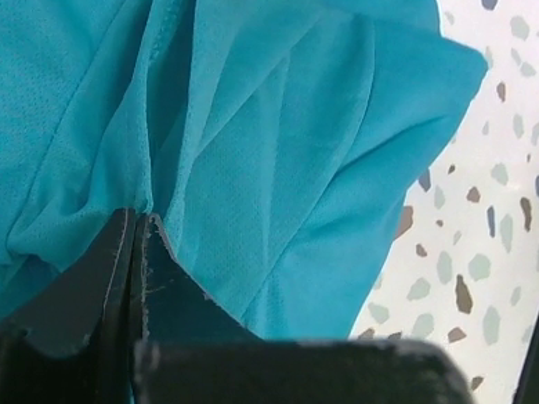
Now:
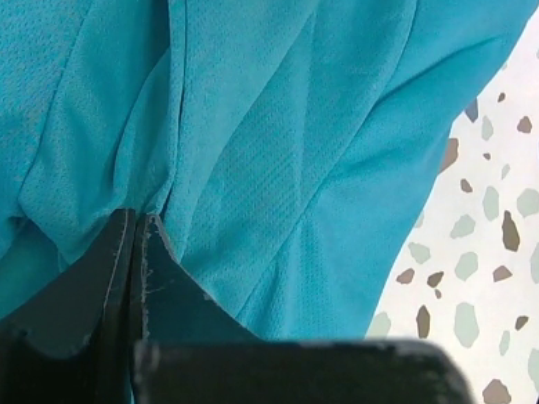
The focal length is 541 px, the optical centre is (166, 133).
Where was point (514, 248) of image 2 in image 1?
[467, 310]
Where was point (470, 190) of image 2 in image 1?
[425, 254]
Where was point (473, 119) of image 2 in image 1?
[426, 189]
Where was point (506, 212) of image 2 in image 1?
[459, 276]
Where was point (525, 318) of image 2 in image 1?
[480, 379]
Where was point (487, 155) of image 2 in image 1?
[439, 222]
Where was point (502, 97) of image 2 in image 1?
[452, 169]
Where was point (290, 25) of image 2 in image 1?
[259, 103]
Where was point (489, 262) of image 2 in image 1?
[445, 323]
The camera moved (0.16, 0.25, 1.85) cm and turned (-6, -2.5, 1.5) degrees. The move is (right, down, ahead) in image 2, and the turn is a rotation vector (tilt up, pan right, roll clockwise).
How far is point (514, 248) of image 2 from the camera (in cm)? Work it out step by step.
Same point in image 1: (467, 310)
Lens distortion: too large to triangulate
Depth by eye ~ 25.5 cm
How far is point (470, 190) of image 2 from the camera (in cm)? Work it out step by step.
Same point in image 1: (425, 254)
Lens distortion: small
With the camera's turn undone = (425, 254) rotated by (6, 2.5, -1.5) degrees = (452, 191)
Shift in x = 452 - 470 = -18 px
Pixels from centre = 452 - 166 = 286 px
Depth = (focal length * move right - pixels from centre * move ahead) / shift = (541 * 0.16 - 286 * 1.85) / (-18) = (86.56 - 529.1) / (-18) = -442.54 / (-18) = 24.6 cm
